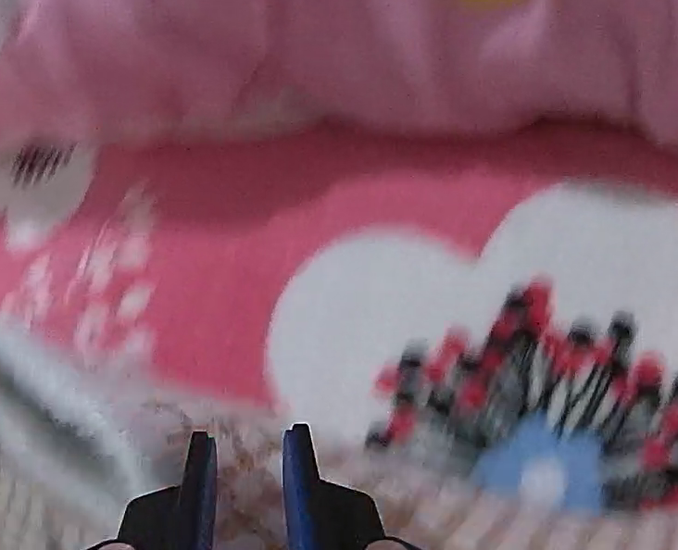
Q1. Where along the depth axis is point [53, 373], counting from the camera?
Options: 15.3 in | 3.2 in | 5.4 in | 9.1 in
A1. 5.4 in

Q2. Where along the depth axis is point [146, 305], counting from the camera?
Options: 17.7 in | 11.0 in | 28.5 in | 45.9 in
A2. 11.0 in

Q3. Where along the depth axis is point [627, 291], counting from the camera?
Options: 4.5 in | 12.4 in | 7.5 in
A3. 7.5 in

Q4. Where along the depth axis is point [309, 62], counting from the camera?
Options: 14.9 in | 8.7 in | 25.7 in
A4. 8.7 in

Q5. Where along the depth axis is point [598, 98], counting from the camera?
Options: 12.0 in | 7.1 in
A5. 7.1 in

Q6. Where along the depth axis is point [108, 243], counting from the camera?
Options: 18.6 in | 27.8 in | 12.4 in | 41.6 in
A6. 12.4 in

